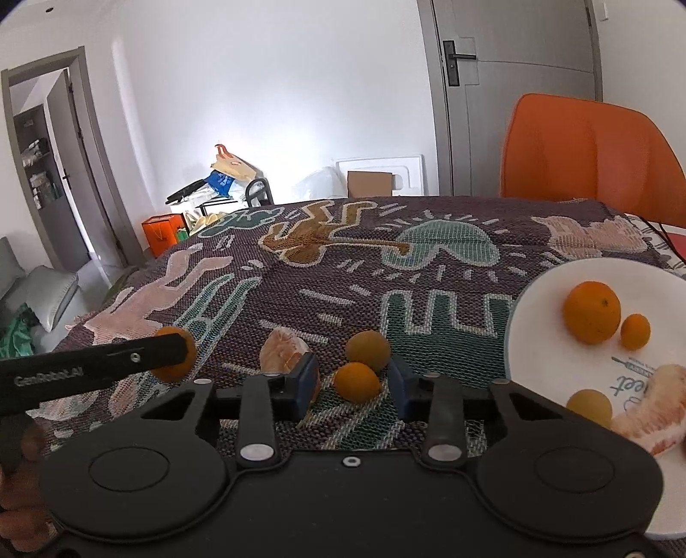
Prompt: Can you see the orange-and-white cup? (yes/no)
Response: No.

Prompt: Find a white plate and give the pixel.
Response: 536,343

